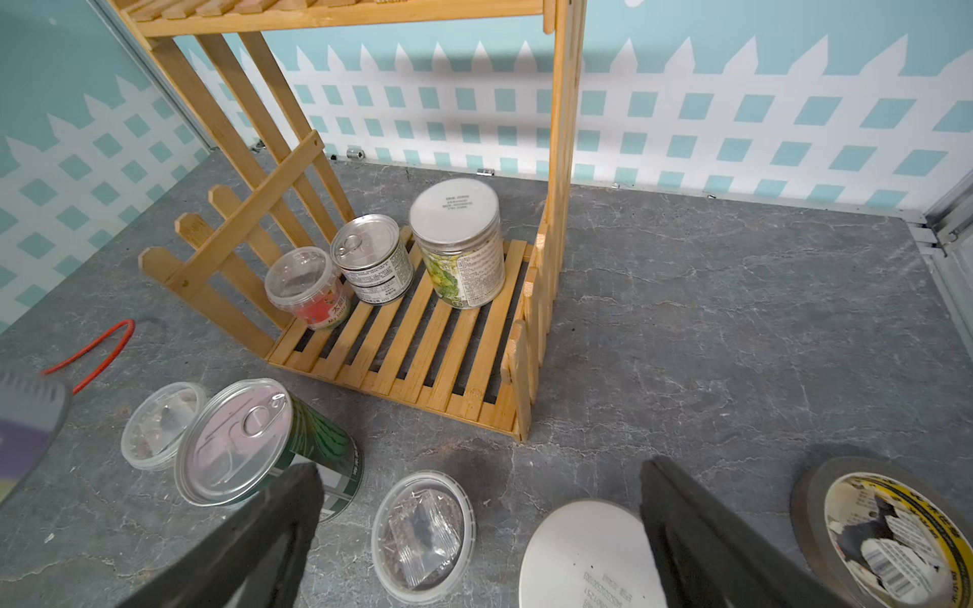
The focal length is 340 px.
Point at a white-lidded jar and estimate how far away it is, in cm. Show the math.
Position in the image: (454, 214)
Edge pixels: (420, 247), (502, 239)
Apparent size = sqrt((502 - 420)**2 + (247 - 239)**2) = 82 px
Physical size ~ 7.7 cm
Depth = focal length * physical size / apparent size = 340 * 7.7 / 82 = 31.9 cm
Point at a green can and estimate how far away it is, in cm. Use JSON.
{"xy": [255, 431], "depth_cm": 22.6}
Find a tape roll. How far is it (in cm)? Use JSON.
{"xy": [883, 535], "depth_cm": 23.8}
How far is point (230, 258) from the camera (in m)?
0.32
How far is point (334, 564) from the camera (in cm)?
27.8
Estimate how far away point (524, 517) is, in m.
0.28
